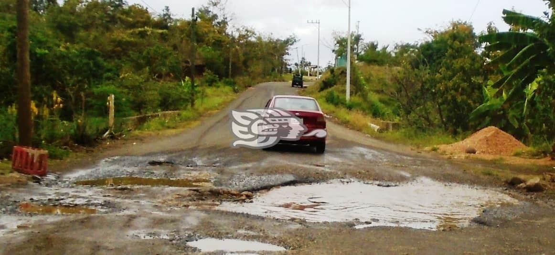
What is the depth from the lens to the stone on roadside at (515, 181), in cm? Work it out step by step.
Edge pixels: (507, 184), (524, 179)
Actual size across the line of sight ≈ 35.7 cm
Size in the image = sqrt((524 - 507)^2 + (184 - 179)^2) = 18 px
Focal length ≈ 560 px
Depth = focal length * actual size / size in the image = 560 * 35.7 / 18 = 1110.7 cm
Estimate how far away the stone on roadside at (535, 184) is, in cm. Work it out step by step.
Edge pixels: (524, 187), (544, 187)
Actual size across the line of sight ≈ 39.5 cm
Size in the image = 544 - 524 = 20 px
Depth = focal length * actual size / size in the image = 560 * 39.5 / 20 = 1106.0 cm
